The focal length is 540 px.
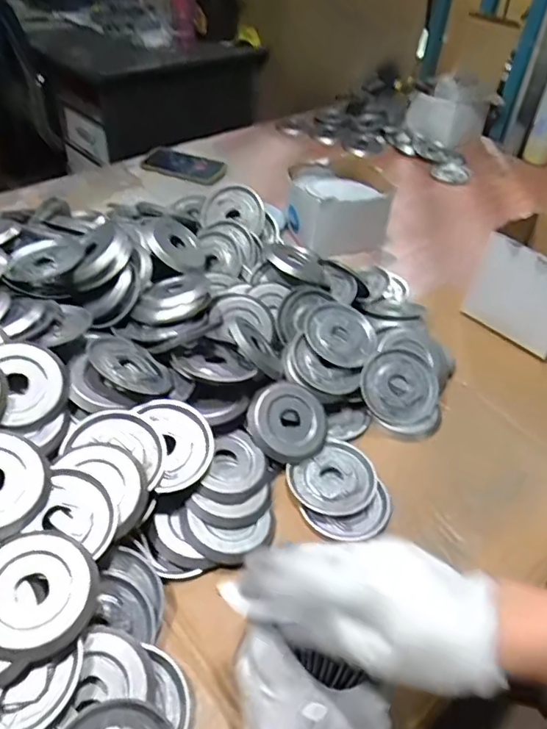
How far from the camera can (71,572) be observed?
0.39 m

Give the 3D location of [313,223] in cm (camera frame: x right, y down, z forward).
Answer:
(6.6, -23.2, 88.5)

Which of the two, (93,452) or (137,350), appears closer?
(93,452)

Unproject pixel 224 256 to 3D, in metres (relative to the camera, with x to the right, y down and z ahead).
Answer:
(-0.064, -0.141, 0.703)

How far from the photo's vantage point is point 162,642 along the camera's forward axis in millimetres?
424

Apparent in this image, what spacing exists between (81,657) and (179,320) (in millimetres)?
330

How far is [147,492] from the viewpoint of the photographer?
448 millimetres

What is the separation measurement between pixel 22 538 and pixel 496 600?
0.33 meters

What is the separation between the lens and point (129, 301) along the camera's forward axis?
60.1 centimetres

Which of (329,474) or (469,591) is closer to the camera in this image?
(469,591)

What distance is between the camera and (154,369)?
1.786 ft

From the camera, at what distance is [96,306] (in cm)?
59.9

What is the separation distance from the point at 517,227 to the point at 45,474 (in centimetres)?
67.2

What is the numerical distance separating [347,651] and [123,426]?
26.6 centimetres

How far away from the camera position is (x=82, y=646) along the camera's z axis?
0.37 metres

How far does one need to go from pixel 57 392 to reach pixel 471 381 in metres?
0.47

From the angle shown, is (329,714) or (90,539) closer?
(329,714)

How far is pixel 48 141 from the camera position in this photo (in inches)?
86.19

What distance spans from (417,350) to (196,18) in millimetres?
2124

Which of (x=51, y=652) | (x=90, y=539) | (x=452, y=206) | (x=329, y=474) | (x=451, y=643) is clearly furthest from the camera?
(x=452, y=206)

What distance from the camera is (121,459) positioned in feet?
1.50

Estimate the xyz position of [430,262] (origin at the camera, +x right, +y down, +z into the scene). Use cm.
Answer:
(25.8, -16.7, 88.7)

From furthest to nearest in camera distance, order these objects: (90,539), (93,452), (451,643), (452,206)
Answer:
(452,206) → (93,452) → (90,539) → (451,643)
